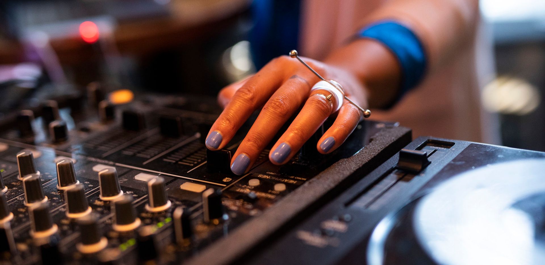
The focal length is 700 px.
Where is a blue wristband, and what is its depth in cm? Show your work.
Position in the image: (400, 50)
Edge pixels: (382, 21), (419, 81)
Size in the image = sqrt((419 - 382)^2 + (81 - 21)^2) = 70 px
Actual size: about 6.3 cm
Distance = focal length * actual size / size in the image = 700 * 6.3 / 70 = 63.0 cm
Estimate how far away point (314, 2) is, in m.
0.801
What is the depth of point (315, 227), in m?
0.343
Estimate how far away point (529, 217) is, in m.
0.349
